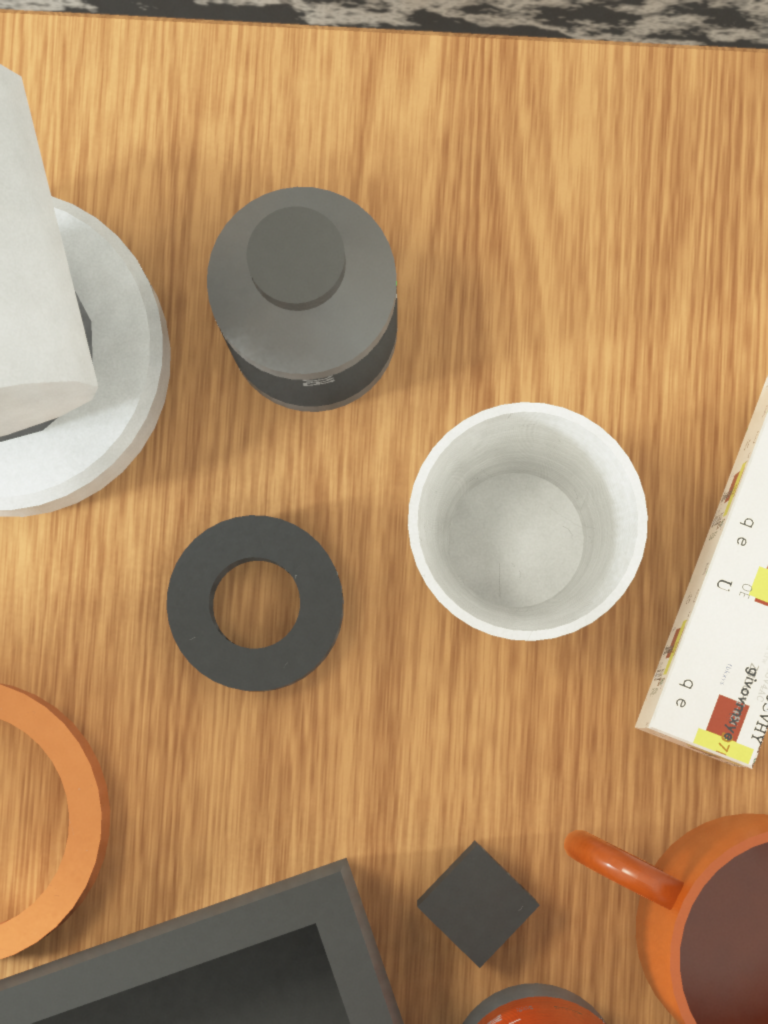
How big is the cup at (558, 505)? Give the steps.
Real size ≈ 7.7 cm
Endpoints: (421, 574), (633, 468)
Size in pixels = sqrt((633 - 421)^2 + (574 - 468)^2) = 237 px
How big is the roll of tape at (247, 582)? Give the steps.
Real size ≈ 6.2 cm
Endpoints: (227, 520), (282, 687)
Size in pixels = sqrt((282 - 227)^2 + (687 - 520)^2) = 176 px
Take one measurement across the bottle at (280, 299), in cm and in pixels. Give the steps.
Real size ≈ 6.0 cm
Endpoints: (209, 302), (396, 296)
Size in pixels = sqrt((396 - 209)^2 + (302 - 296)^2) = 187 px
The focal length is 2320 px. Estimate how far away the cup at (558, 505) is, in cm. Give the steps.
Distance = focal length * real size / size in pixels = 2320 * 7.7 / 237 = 75.4 cm
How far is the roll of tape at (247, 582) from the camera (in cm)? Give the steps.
Distance = focal length * real size / size in pixels = 2320 * 6.2 / 176 = 81.7 cm
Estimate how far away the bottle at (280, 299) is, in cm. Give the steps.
Distance = focal length * real size / size in pixels = 2320 * 6.0 / 187 = 74.4 cm
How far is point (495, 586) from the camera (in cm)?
82.6
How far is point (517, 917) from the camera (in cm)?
79.0
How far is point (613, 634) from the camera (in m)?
0.828
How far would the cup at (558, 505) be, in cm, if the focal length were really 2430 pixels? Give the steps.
Distance = focal length * real size / size in pixels = 2430 * 7.7 / 237 = 78.9 cm
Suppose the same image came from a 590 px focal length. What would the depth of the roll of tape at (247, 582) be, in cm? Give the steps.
Distance = focal length * real size / size in pixels = 590 * 6.2 / 176 = 20.8 cm
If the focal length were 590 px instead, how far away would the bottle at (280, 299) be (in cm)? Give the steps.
Distance = focal length * real size / size in pixels = 590 * 6.0 / 187 = 18.9 cm
